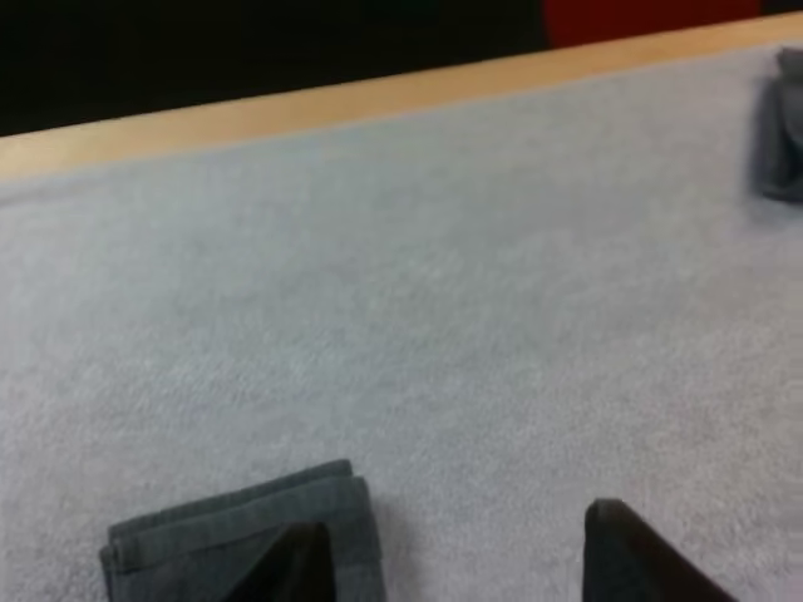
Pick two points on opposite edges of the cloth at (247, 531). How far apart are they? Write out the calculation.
True size ≈ 12.3 cm
Opposite edges: (109, 531), (375, 531)
Apparent size = 375 - 109 = 266 px
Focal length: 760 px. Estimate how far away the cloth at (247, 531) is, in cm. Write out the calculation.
Depth = focal length · true size / apparent size = 760 · 12.3 / 266 = 35.1 cm
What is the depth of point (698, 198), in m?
0.47
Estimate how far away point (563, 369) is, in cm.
42.7
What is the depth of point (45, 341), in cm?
41.9
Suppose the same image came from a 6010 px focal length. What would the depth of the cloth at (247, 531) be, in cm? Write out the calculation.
Depth = focal length · true size / apparent size = 6010 · 12.3 / 266 = 277.9 cm
